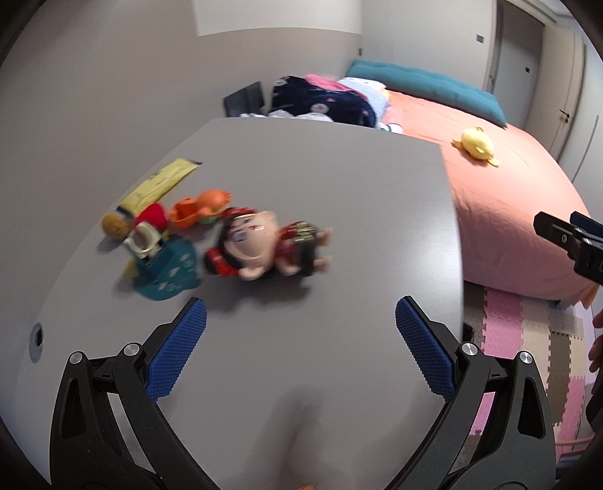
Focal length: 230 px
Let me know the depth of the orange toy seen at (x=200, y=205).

22.9 cm

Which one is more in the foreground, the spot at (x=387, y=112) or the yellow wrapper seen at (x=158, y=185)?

The yellow wrapper seen at (x=158, y=185)

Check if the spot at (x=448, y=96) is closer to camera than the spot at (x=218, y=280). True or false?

False

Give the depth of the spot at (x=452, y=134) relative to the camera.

99.9 cm

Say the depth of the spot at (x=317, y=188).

27.8 cm

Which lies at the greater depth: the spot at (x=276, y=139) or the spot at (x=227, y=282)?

The spot at (x=276, y=139)

